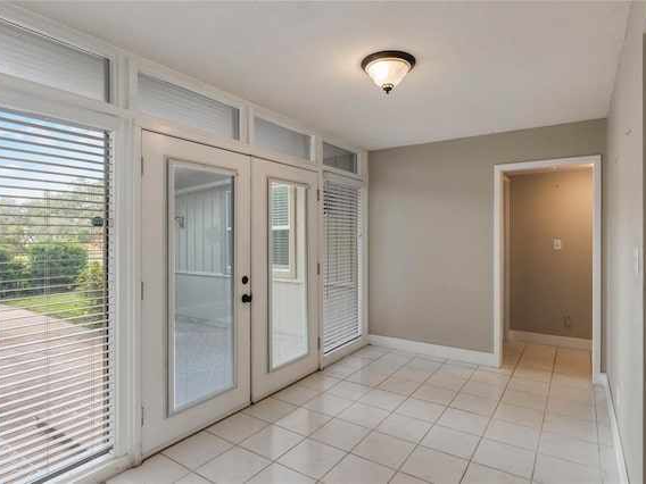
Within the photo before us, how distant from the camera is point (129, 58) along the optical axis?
2287 millimetres

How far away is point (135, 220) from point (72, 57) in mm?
936

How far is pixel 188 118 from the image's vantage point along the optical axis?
8.82 feet

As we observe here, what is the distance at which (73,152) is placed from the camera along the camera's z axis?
6.72 feet

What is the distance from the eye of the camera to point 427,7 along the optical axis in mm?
1805

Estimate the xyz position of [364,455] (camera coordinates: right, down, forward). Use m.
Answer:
(0.26, 1.35, 2.40)

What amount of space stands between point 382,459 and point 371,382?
1.25 metres

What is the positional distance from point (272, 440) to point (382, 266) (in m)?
2.59

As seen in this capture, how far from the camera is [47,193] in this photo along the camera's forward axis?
1.95 meters

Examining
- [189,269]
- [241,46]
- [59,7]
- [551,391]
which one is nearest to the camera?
[59,7]

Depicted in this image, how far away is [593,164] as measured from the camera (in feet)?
11.5

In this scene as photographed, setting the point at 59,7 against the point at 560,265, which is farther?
the point at 560,265

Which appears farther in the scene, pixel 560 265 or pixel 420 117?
pixel 560 265

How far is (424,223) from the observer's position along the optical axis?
4375mm

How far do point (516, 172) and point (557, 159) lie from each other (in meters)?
0.66

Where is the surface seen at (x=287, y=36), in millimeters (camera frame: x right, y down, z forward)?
(-197, -1133, 2102)

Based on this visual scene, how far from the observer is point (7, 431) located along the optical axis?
5.91 ft

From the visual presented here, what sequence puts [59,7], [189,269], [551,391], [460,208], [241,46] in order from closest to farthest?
1. [59,7]
2. [241,46]
3. [189,269]
4. [551,391]
5. [460,208]

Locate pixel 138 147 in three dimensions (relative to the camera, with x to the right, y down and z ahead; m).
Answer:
(-1.11, -0.57, 2.30)

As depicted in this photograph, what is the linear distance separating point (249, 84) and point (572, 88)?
7.75 feet

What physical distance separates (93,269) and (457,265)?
3433 millimetres

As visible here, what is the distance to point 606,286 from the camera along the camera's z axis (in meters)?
3.41

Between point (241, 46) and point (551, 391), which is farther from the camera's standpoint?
point (551, 391)
